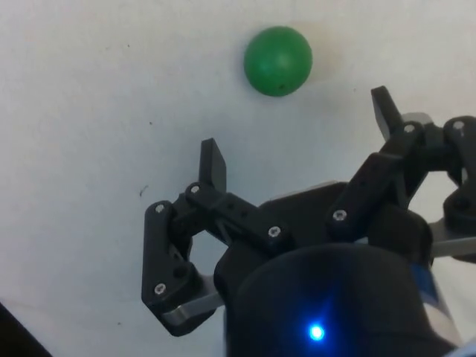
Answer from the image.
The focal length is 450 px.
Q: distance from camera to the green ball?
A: 276 mm.
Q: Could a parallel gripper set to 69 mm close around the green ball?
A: Yes.
